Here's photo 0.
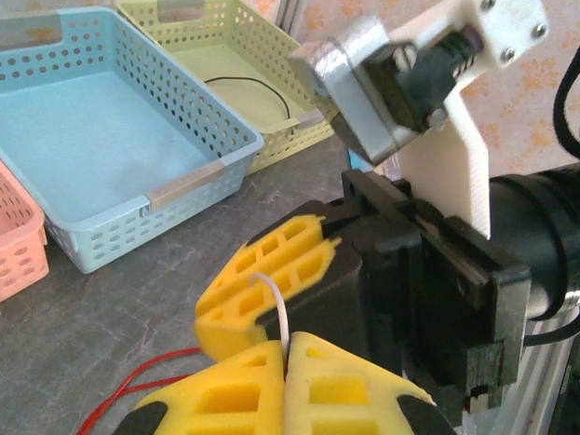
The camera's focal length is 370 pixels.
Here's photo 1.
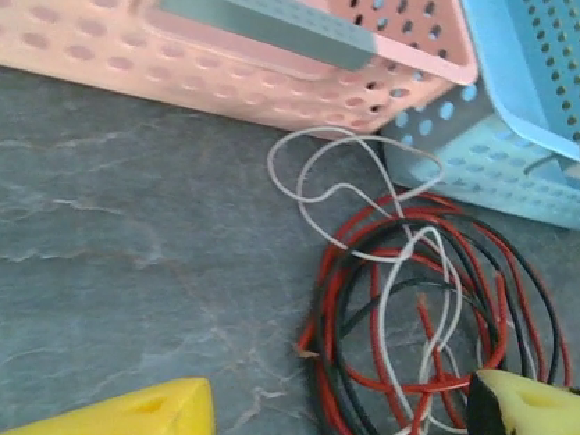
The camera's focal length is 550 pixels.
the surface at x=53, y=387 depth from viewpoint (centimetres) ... 17.9
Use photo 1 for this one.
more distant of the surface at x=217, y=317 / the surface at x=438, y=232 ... surface at x=438, y=232
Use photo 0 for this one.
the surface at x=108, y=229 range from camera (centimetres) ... 29.3
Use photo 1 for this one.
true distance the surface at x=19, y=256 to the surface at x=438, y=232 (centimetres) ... 19.9
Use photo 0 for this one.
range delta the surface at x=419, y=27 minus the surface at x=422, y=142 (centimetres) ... -3.1
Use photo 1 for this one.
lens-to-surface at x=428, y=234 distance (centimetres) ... 29.0
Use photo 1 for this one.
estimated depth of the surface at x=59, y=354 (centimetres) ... 18.4
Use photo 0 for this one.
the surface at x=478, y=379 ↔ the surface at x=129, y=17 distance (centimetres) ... 53.1
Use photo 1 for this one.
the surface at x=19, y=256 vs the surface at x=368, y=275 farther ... surface at x=368, y=275
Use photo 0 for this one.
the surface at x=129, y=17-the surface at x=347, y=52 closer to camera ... surface at x=347, y=52
